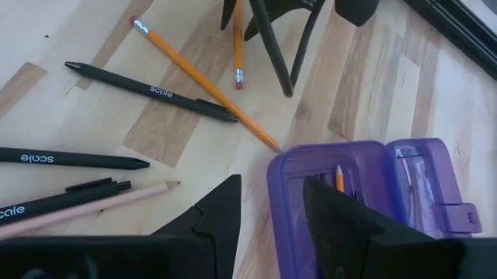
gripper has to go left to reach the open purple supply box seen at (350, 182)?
No
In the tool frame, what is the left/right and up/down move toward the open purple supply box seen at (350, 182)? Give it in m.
Right 0.102 meters / down 0.086 meters
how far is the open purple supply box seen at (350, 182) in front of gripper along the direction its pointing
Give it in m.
0.151 meters
